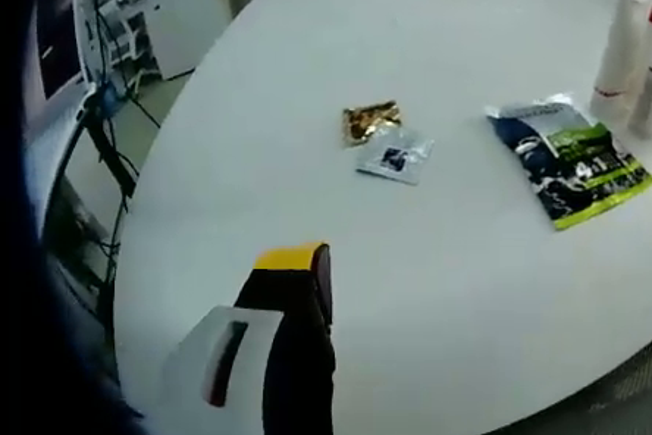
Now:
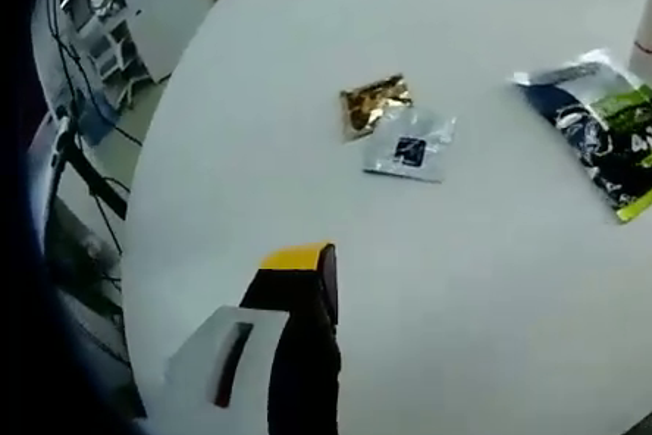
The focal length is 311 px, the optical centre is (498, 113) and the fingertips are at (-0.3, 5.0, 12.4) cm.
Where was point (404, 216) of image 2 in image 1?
[383, 208]
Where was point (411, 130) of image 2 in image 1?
[398, 143]
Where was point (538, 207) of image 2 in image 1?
[489, 213]
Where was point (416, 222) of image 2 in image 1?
[392, 213]
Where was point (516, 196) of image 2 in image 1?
[473, 202]
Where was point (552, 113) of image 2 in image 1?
[514, 142]
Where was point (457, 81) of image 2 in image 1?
[440, 110]
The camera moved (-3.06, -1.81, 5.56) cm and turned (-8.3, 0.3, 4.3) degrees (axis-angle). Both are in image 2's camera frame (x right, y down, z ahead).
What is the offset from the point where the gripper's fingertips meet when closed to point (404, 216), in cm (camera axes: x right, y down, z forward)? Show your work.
Match in image 1: (383, 208)
Lens distortion: small
Corrected for the turn = (383, 208) rotated by (8.3, -0.3, -4.3) degrees = (391, 169)
Disparity in y = 169 − 216 = -47 px
Pixels from centre = 169 − 113 = 56 px
Depth = (focal length × move down − pixels from centre × move ahead) ÷ disparity = (311 × (-1.81) − 56 × 5.56) ÷ (-47) = (-562.91 − 311.36) ÷ (-47) = -874.27 ÷ (-47) = 18.6 cm
Right of the camera ≈ -6.0 cm
Down from the camera ≈ 6.7 cm
Offset = (right, down, depth) − fingertips = (-6.0, 6.7, 18.6) − (-0.3, 5.0, 12.4) = (-5.7, 1.7, 6.2) cm
If I closed now, would that point be between the fingertips? no
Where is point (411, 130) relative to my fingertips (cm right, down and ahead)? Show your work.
Match in image 1: (398, 143)
Lens distortion: too large to triangulate
Depth ≈ 24.0 cm
Right of the camera = (x − centre x) × depth ÷ focal length = (411 − 498) × 24.0 ÷ 311 = -6.7 cm
Down from the camera = (y − centre y) × depth ÷ focal length = (130 − 113) × 24.0 ÷ 311 = 1.3 cm
Offset = (right, down, depth) − fingertips = (-6.7, 1.3, 24.0) − (-0.3, 5.0, 12.4) = (-6.4, -3.7, 11.6) cm
If I closed now, would that point be between the fingertips? no
